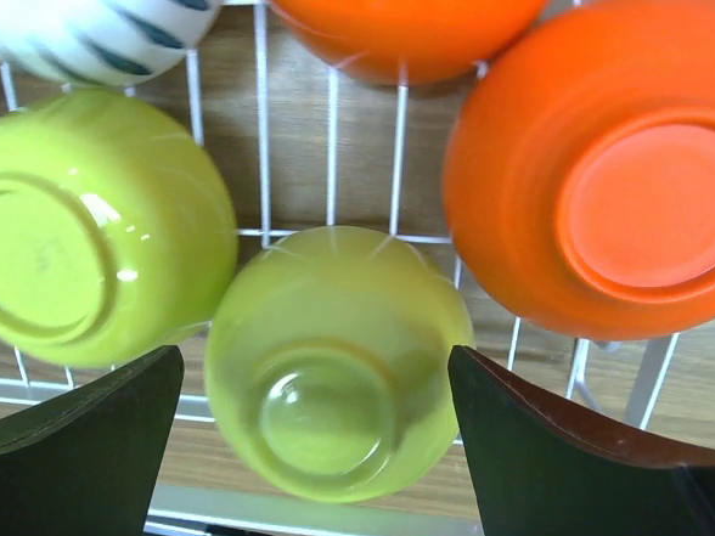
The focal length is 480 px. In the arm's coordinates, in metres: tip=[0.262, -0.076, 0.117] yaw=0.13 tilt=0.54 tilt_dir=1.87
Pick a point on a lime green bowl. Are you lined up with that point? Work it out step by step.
Lime green bowl: pixel (337, 327)
Going straight down, the gripper lands at: (313, 357)
Offset right in the image ≈ 0.008 m
Offset up in the image ≈ 0.011 m
Image right, in the arm's axes = (cos(yaw), sin(yaw)) = (cos(0.13), sin(0.13)) = (0.992, 0.130)
Image up, in the arm's axes = (-sin(yaw), cos(yaw)) = (-0.130, 0.992)
Move = offset right × image right + offset up × image up = 0.008 × (0.992, 0.130) + 0.011 × (-0.130, 0.992) = (0.007, 0.012) m
Target = tip + move = (0.262, -0.076) + (0.007, 0.012) = (0.269, -0.064) m
Distance to move = √(0.007² + 0.012²) = 0.014 m
Lined up (within 0.02 m)? 0.014 < 0.02, so yes
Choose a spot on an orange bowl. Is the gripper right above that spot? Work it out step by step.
Orange bowl: pixel (583, 158)
Going straight down, the gripper lands at: (313, 357)
Offset right in the image ≈ 0.068 m
Offset up in the image ≈ 0.061 m
Image right, in the arm's axes = (cos(yaw), sin(yaw)) = (cos(0.13), sin(0.13)) = (0.992, 0.130)
Image up, in the arm's axes = (-sin(yaw), cos(yaw)) = (-0.130, 0.992)
Move = offset right × image right + offset up × image up = 0.068 × (0.992, 0.130) + 0.061 × (-0.130, 0.992) = (0.060, 0.069) m
Target = tip + move = (0.262, -0.076) + (0.060, 0.069) = (0.322, -0.007) m
Distance to move = √(0.060² + 0.069²) = 0.091 m
Lined up (within 0.02 m)? 0.091 ≥ 0.02, so no
